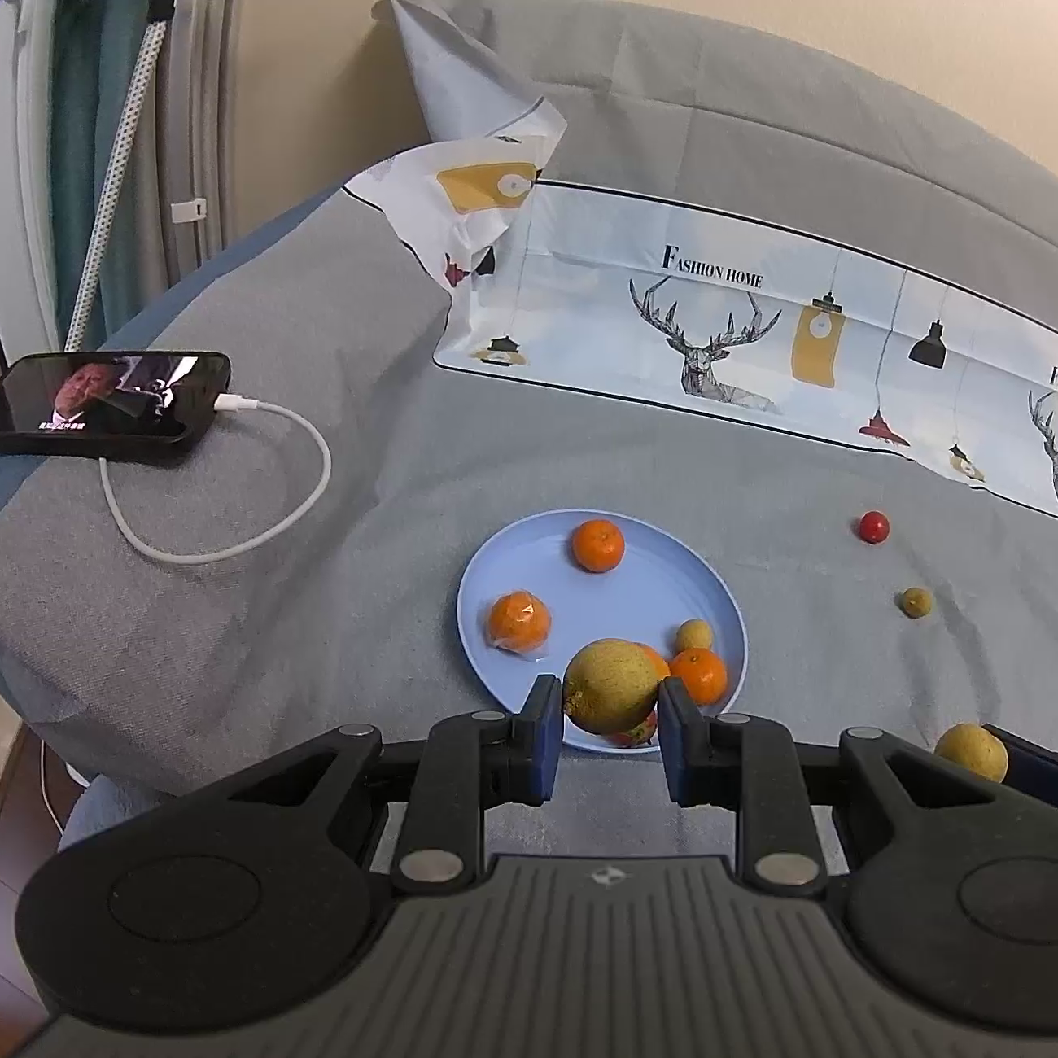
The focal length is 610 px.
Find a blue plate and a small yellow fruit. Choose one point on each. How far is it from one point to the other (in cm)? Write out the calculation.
Blue plate: at (660, 585), depth ≈ 45.0 cm
Small yellow fruit: at (972, 747), depth ≈ 16.1 cm
Difference across the image ≈ 8.7 cm
Depth difference = 45.0 − 16.1 = 28.9 cm
Straight-line distance = √(difference across the image² + depth difference²) = √(8.7² + 28.9²) = 30.2 cm
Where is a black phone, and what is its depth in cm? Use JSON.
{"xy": [117, 405], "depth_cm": 21.5}
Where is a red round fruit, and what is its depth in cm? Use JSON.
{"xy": [872, 526], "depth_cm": 55.4}
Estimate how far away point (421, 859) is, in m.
0.061
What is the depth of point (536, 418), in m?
0.568
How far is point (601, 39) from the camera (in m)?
0.515
